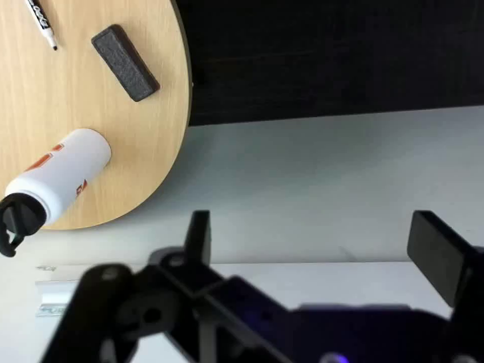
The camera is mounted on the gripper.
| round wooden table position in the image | (45,96) |
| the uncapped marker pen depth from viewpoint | 0.626 m |
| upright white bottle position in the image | (65,172) |
